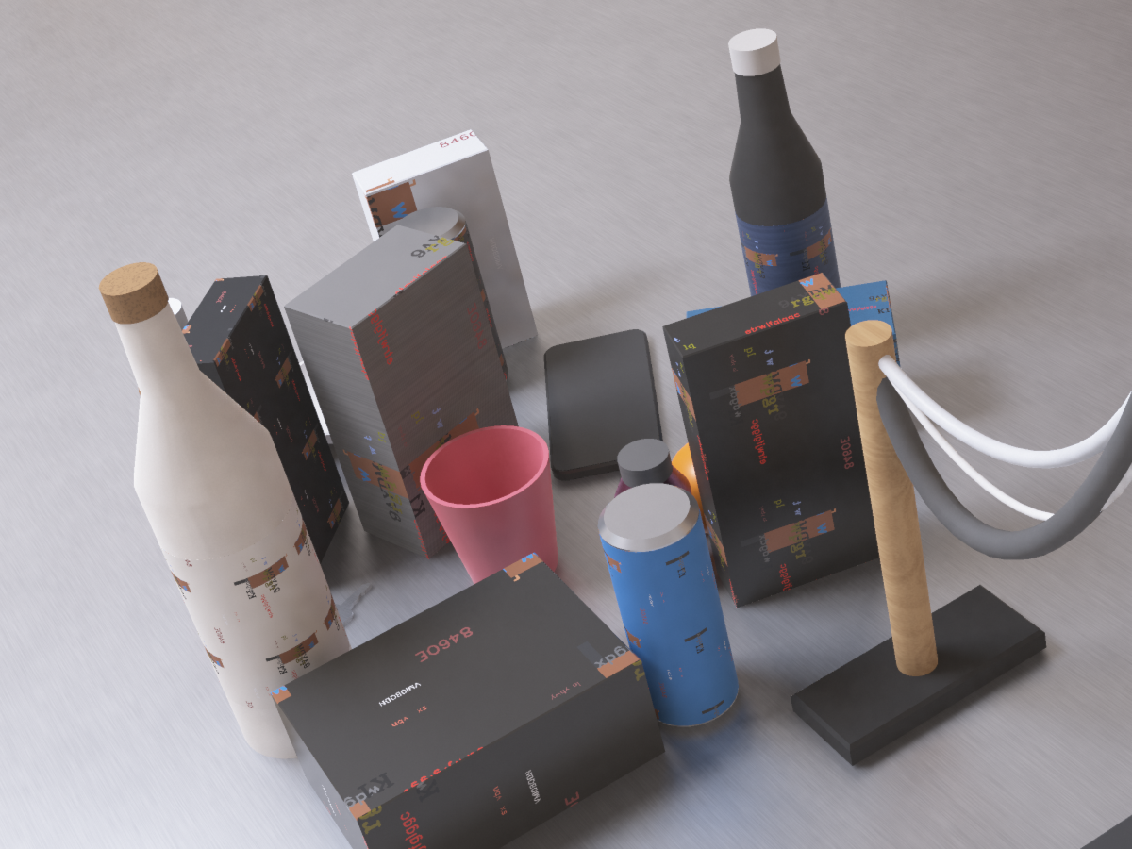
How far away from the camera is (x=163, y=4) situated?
2.11m

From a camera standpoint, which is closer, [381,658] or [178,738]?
[381,658]

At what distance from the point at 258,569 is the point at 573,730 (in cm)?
18.7

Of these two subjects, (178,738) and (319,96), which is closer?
(178,738)

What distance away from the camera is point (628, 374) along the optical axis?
4.257ft

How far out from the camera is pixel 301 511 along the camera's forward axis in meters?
1.19

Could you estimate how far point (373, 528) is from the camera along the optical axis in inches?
48.04

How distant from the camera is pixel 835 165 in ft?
4.88

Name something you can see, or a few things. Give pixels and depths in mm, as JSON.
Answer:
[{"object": "box", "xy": [400, 373], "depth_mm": 1130}, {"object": "cup", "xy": [488, 478], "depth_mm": 1168}]

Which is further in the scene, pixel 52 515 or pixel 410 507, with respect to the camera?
pixel 52 515

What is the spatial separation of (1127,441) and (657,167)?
86.3 centimetres

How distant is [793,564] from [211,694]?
1.170ft

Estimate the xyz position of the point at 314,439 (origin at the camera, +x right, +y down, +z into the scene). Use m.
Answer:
(-0.162, 0.009, 1.212)

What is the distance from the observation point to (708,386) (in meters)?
1.01

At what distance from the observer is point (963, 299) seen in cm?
129.8

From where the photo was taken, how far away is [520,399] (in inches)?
51.85

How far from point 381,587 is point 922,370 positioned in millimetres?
381

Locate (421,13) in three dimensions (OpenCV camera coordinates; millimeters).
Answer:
(-148, -419, 1924)
